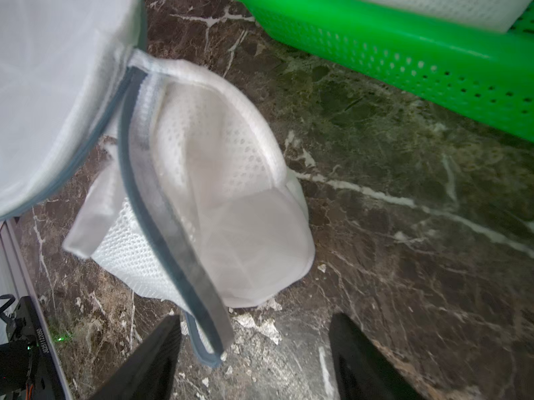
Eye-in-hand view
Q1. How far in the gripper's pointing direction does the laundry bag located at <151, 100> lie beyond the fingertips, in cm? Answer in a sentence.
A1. The approach depth from the fingertips to the laundry bag located at <151, 100> is about 3.4 cm.

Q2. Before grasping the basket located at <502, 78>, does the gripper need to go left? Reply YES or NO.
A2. NO

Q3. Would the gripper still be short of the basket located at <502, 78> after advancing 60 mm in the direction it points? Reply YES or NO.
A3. NO

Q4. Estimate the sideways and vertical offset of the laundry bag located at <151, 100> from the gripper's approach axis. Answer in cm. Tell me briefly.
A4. It's 4.1 cm left and 8.1 cm up.

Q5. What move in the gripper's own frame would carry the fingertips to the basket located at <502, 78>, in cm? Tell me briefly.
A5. It's 9.6 cm right, 8.9 cm up and 3.6 cm forward.

